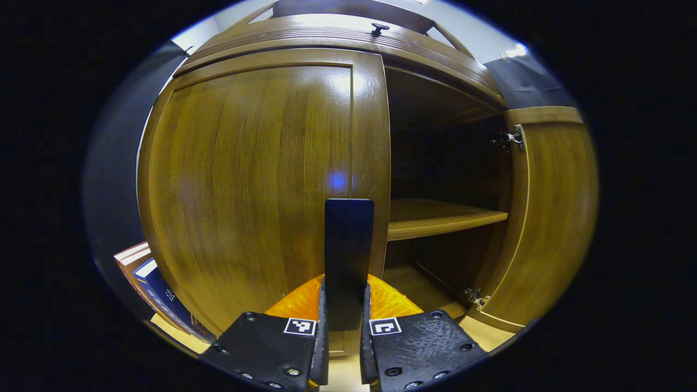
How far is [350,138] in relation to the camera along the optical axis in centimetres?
13.7

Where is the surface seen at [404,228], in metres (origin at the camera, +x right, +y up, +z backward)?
(0.058, -0.035, -0.166)

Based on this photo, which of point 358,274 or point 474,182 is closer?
point 358,274

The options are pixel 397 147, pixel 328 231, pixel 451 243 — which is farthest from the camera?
pixel 397 147

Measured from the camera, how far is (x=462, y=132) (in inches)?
12.82

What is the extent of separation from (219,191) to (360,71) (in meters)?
0.185

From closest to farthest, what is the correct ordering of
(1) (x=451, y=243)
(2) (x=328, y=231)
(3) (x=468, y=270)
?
1. (2) (x=328, y=231)
2. (3) (x=468, y=270)
3. (1) (x=451, y=243)

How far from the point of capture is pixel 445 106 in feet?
0.812

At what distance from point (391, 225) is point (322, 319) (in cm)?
13.5

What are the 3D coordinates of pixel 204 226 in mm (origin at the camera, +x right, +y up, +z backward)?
(-136, -31, -123)

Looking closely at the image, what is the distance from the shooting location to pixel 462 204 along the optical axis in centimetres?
34.0

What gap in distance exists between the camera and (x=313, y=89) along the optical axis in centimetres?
12.6

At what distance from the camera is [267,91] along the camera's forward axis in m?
0.118

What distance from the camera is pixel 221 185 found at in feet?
0.402

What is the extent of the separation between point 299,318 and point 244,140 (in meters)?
0.153

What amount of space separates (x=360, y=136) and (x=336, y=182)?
4.8 centimetres

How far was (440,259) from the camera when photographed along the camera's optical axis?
0.420 meters

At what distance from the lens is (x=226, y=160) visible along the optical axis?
0.120m

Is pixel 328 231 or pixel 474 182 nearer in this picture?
pixel 328 231

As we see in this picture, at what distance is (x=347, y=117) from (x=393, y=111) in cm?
25.7

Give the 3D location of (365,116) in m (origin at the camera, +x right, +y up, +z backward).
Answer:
(0.016, 0.081, -0.136)

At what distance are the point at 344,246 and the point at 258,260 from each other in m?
0.087
